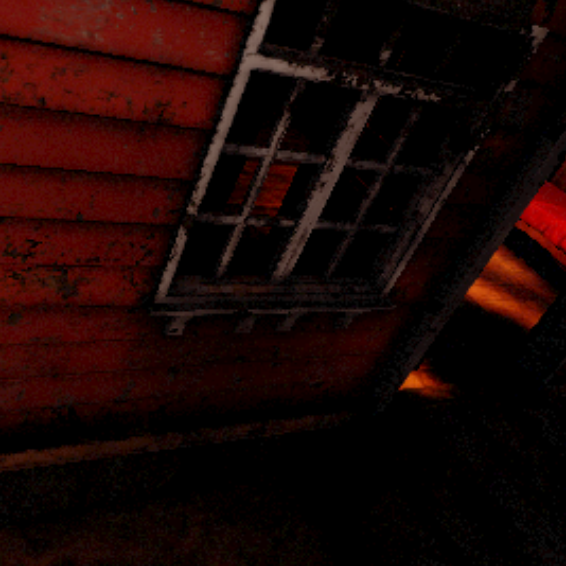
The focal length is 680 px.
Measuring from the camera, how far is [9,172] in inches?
88.8

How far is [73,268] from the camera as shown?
266 cm

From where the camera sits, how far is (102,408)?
3.30m

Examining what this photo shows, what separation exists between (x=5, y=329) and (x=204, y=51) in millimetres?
1353

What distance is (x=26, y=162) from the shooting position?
7.37 ft

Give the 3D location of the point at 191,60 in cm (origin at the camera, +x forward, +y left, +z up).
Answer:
(234, 33, 76)

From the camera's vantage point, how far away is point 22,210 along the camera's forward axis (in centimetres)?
236

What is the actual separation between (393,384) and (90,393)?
199 centimetres

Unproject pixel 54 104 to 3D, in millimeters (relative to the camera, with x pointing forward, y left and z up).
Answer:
(2176, 768, 588)

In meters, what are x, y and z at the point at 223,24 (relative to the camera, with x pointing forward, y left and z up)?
(2.34, 0.22, 0.88)

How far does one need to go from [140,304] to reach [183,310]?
0.63 feet

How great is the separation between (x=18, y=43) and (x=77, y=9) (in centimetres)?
21

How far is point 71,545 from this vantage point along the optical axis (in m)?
3.79

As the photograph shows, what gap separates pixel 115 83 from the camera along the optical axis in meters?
2.26

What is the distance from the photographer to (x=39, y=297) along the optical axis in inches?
104

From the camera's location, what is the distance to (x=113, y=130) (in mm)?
2365
